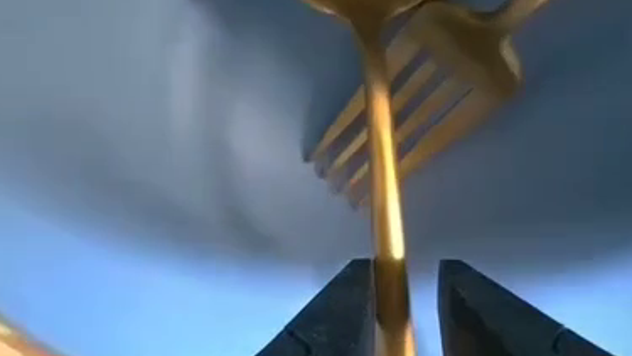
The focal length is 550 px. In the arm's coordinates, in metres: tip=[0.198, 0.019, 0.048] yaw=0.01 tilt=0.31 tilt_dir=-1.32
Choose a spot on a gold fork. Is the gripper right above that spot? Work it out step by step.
Gold fork: at (460, 36)
Going straight down, the gripper lands at: (414, 279)
Offset right in the picture: about 0.012 m
Offset up in the picture: about 0.036 m
Picture right, in the arm's axes = (cos(yaw), sin(yaw)) = (cos(0.01), sin(0.01)) = (1.000, 0.010)
Picture up, in the arm's axes = (-sin(yaw), cos(yaw)) = (-0.010, 1.000)
Move = offset right * picture right + offset up * picture up = 0.012 * (1.000, 0.010) + 0.036 * (-0.010, 1.000) = (0.012, 0.036) m
New position = tip + move = (0.198, 0.019) + (0.012, 0.036) = (0.210, 0.055) m
Distance to move = sqrt(0.012^2 + 0.036^2) = 0.038 m
Lined up (within 0.02 m)? 0.038 >= 0.02, so no
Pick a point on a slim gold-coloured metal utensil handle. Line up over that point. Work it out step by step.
Slim gold-coloured metal utensil handle: at (390, 247)
Going straight down, the gripper lands at: (414, 279)
Offset right in the picture: about -0.005 m
Offset up in the picture: about 0.009 m
Picture right, in the arm's axes = (cos(yaw), sin(yaw)) = (cos(0.01), sin(0.01)) = (1.000, 0.010)
Picture up, in the arm's axes = (-sin(yaw), cos(yaw)) = (-0.010, 1.000)
Move = offset right * picture right + offset up * picture up = -0.005 * (1.000, 0.010) + 0.009 * (-0.010, 1.000) = (-0.005, 0.009) m
New position = tip + move = (0.198, 0.019) + (-0.005, 0.009) = (0.193, 0.028) m
Distance to move = sqrt((-0.005)^2 + 0.009^2) = 0.010 m
Lined up before moving (within 0.02 m)? 0.010 < 0.02, so yes
